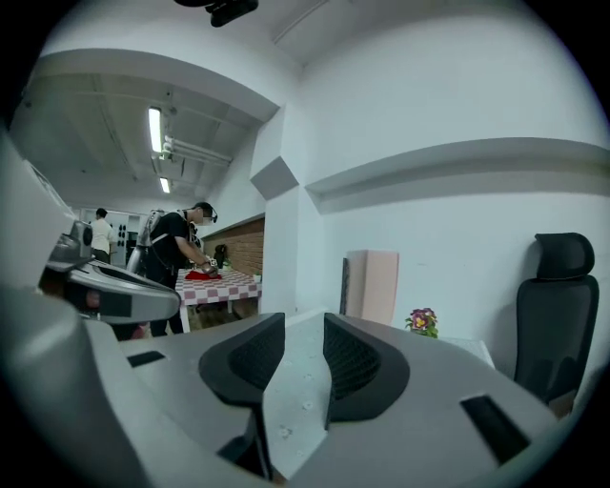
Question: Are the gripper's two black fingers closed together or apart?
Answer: Apart

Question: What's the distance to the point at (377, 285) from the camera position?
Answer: Approx. 15.6 centimeters

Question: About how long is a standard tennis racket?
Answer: About 69 cm (27 inches)

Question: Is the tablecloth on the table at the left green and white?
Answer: No, the tablecloth is checked in red or pink and white.

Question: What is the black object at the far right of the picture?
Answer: It is an office chair with a headrest.

